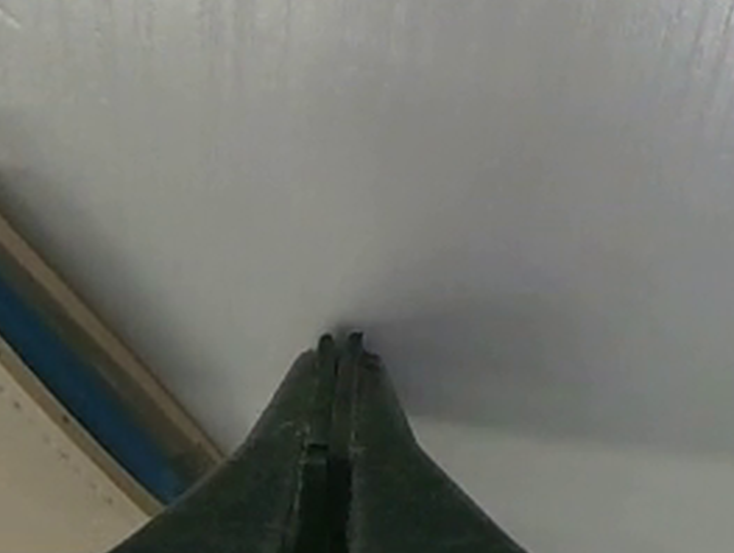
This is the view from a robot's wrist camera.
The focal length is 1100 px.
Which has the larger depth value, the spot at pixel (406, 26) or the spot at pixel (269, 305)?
the spot at pixel (269, 305)
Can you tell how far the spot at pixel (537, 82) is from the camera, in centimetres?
approx. 12.3 centimeters
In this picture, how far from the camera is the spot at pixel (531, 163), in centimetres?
approx. 12.9 centimeters
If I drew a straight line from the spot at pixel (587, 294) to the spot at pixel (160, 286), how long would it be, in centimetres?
approx. 5.7 centimeters
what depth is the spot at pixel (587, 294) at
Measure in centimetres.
approx. 13.9 centimeters
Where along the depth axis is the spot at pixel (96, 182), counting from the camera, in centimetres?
approx. 14.0 centimeters
